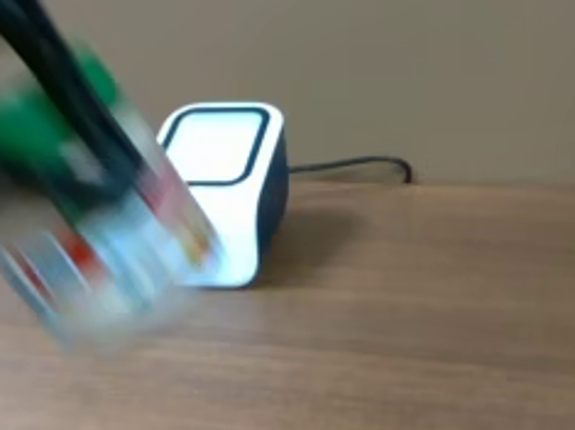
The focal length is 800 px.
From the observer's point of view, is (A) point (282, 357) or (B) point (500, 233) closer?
(A) point (282, 357)

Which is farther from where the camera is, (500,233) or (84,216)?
(500,233)

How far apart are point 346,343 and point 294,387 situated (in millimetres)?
47

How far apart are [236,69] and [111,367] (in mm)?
285

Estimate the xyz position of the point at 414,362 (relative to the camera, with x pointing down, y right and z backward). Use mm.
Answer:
(81, 70, -430)

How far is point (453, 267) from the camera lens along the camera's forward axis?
0.52 meters

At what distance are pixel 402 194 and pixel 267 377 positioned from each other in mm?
243

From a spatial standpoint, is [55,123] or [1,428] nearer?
[55,123]

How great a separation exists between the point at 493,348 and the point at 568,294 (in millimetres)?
75

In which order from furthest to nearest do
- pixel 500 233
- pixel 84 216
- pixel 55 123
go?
pixel 500 233 → pixel 84 216 → pixel 55 123

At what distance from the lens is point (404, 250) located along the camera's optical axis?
548 mm

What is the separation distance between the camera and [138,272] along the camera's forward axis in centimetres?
26.6

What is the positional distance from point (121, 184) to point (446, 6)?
403mm

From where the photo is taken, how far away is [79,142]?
0.23 m

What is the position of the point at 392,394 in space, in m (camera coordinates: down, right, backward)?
(0.093, 0.055, -0.409)

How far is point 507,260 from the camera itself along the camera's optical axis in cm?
51.9

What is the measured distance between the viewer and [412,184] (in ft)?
2.12

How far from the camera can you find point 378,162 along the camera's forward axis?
650 millimetres

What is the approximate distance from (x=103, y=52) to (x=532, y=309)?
413 mm

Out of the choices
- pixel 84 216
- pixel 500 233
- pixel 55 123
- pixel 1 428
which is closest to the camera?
pixel 55 123

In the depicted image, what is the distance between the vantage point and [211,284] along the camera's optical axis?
20.83 inches

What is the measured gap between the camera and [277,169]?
0.55 m

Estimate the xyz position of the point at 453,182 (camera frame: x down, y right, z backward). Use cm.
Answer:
(-2.7, 13.6, -63.9)
